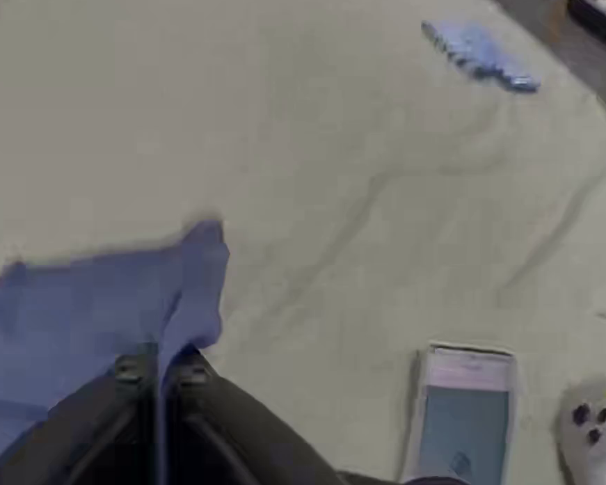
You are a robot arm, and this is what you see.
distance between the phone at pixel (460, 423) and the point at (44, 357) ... 249 millimeters
